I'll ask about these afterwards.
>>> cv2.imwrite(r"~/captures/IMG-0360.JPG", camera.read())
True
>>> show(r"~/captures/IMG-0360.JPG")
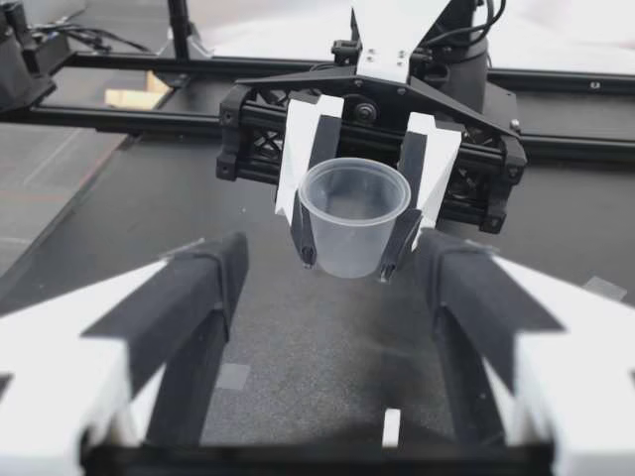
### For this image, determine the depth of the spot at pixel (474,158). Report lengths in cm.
29

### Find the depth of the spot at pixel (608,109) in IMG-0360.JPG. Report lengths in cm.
75

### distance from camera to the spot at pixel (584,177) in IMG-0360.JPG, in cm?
63

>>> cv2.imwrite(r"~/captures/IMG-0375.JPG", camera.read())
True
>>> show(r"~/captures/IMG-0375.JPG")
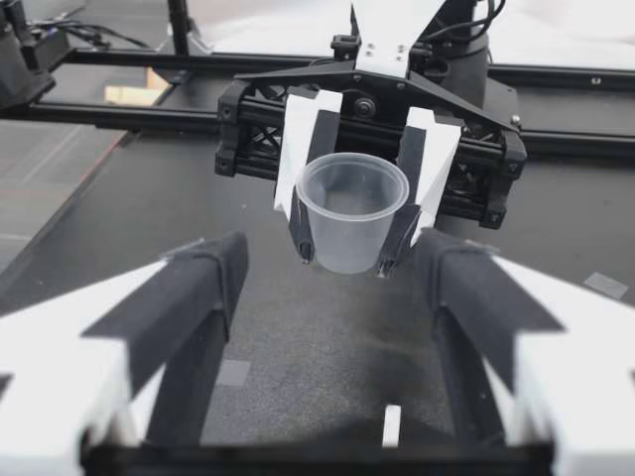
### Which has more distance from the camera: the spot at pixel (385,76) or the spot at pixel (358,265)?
spot at pixel (385,76)

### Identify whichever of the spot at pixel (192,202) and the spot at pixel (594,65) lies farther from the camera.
spot at pixel (594,65)

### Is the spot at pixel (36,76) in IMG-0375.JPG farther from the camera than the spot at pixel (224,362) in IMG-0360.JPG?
yes

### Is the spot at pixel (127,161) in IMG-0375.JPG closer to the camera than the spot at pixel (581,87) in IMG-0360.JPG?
yes

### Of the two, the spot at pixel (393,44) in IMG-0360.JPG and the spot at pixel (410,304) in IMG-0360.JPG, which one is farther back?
spot at pixel (410,304) in IMG-0360.JPG

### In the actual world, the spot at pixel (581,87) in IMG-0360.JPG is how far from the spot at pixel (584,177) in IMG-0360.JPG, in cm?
21

